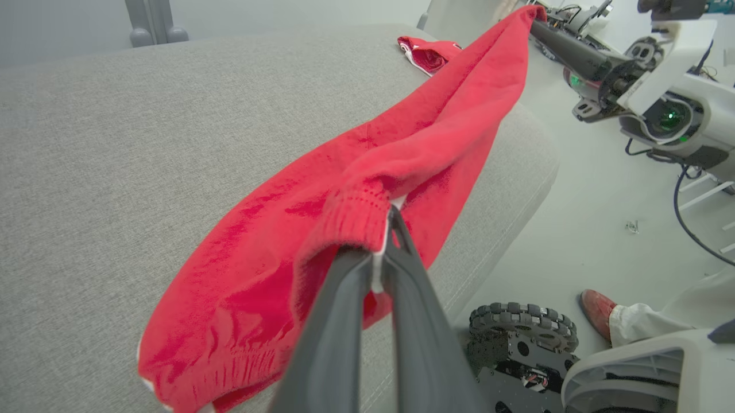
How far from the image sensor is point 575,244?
3.114 feet

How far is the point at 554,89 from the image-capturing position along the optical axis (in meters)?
1.755

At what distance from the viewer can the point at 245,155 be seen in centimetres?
28.8

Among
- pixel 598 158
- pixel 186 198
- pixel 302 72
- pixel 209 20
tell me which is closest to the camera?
pixel 186 198

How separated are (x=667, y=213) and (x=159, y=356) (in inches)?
75.49

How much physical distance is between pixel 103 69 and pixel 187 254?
263mm

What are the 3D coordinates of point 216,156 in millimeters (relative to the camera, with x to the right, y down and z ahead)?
(-151, -40, 276)

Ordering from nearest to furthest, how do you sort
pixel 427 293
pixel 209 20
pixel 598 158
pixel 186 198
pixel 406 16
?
pixel 427 293 < pixel 186 198 < pixel 209 20 < pixel 406 16 < pixel 598 158

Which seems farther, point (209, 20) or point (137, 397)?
point (209, 20)

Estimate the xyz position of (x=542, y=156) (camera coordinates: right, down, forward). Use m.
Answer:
(0.332, -0.076, 0.526)

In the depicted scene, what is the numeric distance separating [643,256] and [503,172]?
1.049 meters

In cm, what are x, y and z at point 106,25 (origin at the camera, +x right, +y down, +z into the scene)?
(-51.4, -33.8, 51.9)

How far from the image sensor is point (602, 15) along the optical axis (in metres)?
2.153

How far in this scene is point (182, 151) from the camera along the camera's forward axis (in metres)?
0.269

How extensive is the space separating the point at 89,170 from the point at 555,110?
6.383 ft

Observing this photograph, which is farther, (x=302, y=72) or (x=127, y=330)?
(x=302, y=72)

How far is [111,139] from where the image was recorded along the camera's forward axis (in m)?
0.252

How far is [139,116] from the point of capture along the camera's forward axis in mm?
276

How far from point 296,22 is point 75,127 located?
687 millimetres

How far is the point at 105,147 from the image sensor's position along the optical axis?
9.72 inches

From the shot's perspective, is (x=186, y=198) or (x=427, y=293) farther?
(x=186, y=198)

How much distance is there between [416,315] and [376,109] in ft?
1.221

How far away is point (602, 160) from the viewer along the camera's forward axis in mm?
1400
